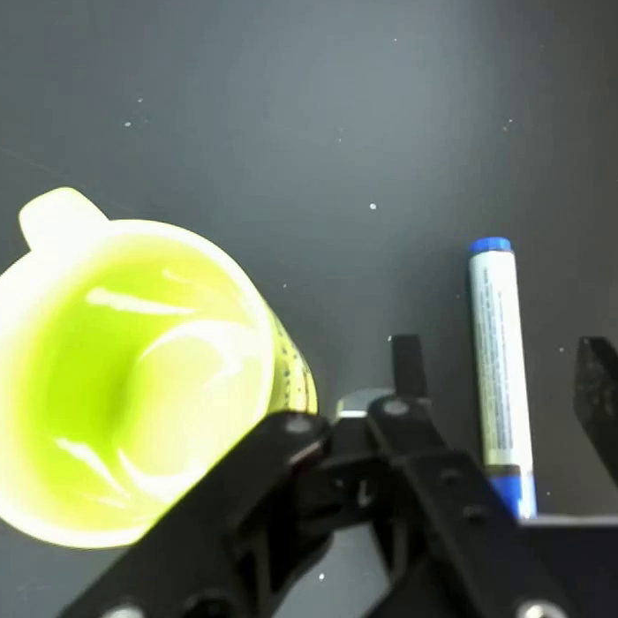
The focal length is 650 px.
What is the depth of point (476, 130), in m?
0.292
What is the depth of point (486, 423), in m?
0.255
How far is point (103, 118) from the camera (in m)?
0.299
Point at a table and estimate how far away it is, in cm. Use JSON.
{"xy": [348, 98], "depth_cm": 29.8}
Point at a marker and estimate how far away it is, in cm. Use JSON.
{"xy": [502, 375], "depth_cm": 25.7}
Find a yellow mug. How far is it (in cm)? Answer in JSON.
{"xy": [109, 380], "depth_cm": 24.9}
